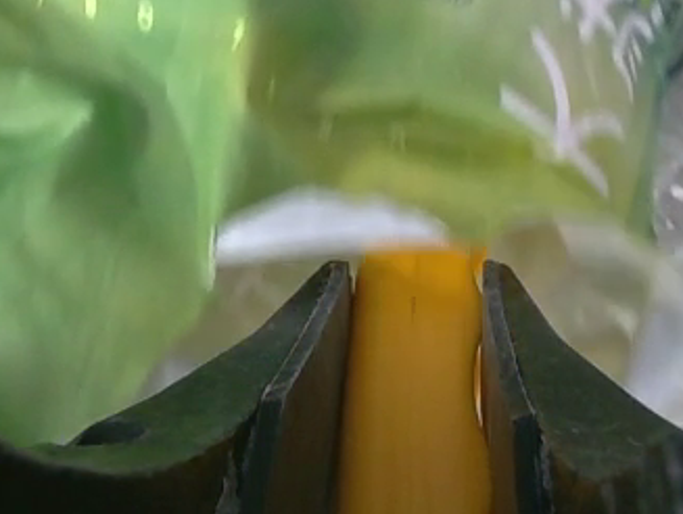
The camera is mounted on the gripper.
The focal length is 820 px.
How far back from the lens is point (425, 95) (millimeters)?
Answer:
160
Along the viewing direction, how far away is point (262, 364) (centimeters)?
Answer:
9.7
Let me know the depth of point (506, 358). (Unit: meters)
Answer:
0.096
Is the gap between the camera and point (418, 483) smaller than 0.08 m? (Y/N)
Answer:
N
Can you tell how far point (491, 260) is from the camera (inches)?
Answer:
5.7
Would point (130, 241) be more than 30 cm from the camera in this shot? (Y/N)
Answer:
N
